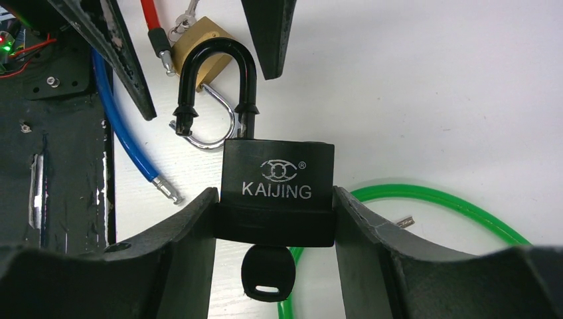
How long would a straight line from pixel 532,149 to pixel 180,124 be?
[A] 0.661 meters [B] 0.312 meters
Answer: [B] 0.312 meters
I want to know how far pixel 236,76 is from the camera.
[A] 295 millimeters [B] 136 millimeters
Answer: [A] 295 millimeters
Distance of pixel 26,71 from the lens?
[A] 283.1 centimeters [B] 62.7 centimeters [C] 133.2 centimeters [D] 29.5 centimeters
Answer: [D] 29.5 centimeters
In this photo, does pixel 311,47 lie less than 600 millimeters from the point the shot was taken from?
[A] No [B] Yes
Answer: [B] Yes
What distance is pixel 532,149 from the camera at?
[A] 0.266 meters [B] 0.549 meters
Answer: [A] 0.266 meters
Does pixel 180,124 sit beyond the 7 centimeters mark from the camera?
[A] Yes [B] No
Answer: [A] Yes
